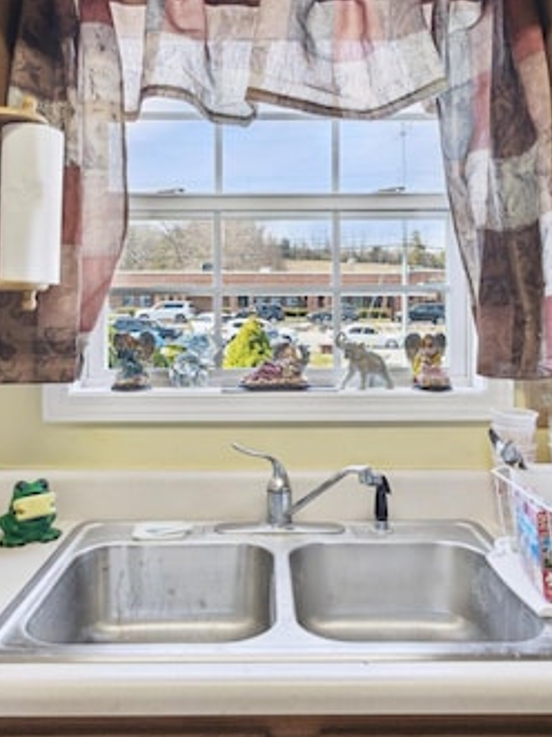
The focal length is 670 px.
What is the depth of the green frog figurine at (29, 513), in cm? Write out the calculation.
Edge pixels: (23, 479), (23, 546)
Real span ≈ 13.6 cm
Span in pixels = 546 − 479 = 67 px
Distance from the camera = focal length × real span / span in pixels = 670 × 13.6 / 67 = 136.0 cm
